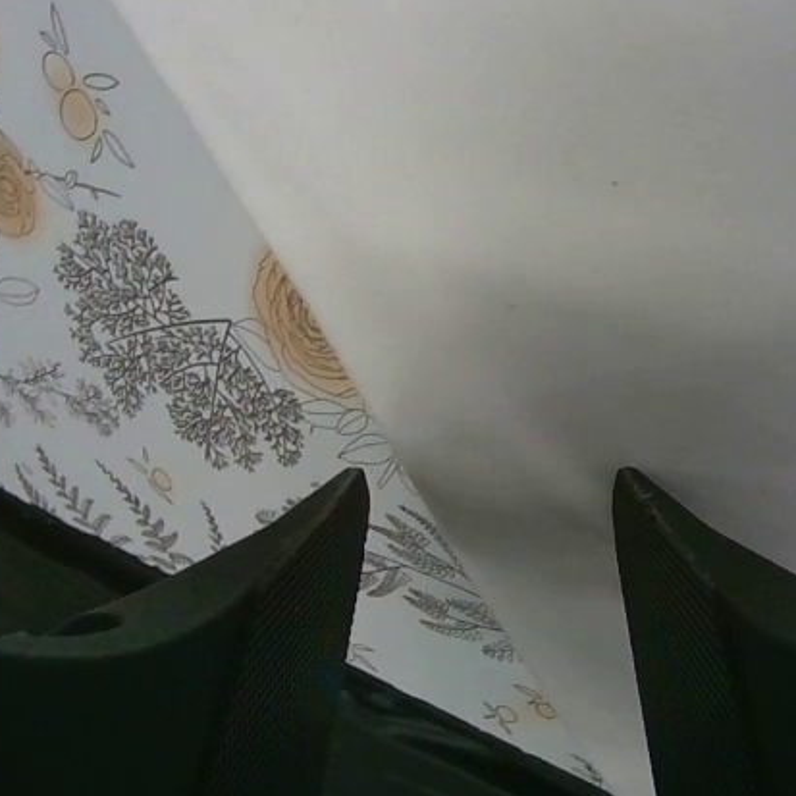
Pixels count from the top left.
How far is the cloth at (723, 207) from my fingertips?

It's 2.7 inches.

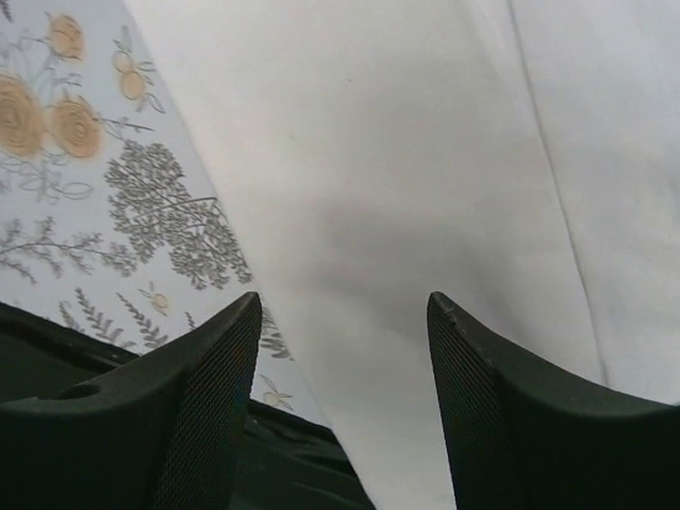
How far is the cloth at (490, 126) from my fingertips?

It's 3.0 inches.

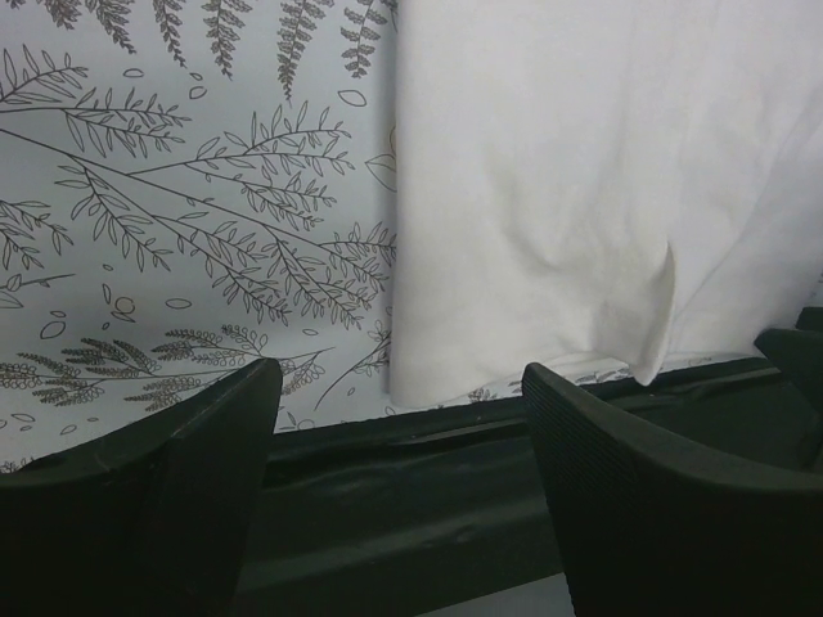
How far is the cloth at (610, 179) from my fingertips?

It's 4.8 inches.

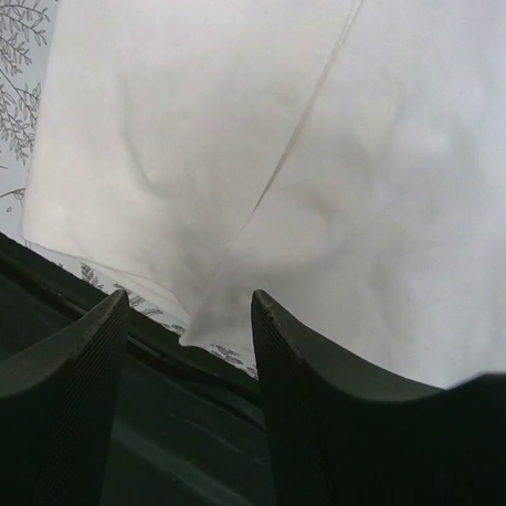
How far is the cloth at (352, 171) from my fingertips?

It's 3.3 inches.

